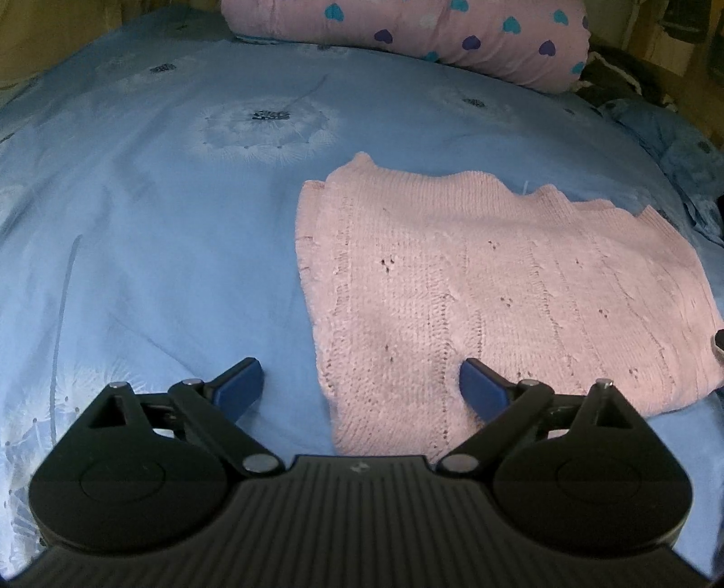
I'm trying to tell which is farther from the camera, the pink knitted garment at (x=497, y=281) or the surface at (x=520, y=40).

The more distant is the surface at (x=520, y=40).

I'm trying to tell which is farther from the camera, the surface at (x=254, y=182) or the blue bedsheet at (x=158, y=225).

The more distant is the surface at (x=254, y=182).

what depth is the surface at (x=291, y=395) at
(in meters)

I'd estimate 0.157 m.

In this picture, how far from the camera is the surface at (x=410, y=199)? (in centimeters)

23.9 cm or so.

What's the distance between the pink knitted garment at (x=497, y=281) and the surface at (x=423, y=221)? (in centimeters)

Somewhere around 6.1 cm.

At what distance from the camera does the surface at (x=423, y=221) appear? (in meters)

Its depth is about 0.213 m.

